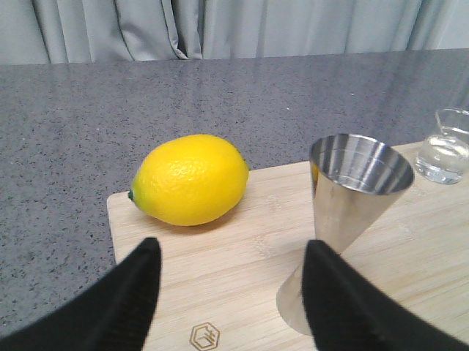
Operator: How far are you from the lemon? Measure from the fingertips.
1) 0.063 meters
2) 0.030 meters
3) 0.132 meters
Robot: 3
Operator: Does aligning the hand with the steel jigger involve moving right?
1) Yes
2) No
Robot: 1
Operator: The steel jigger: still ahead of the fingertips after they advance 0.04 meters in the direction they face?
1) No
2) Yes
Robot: 2
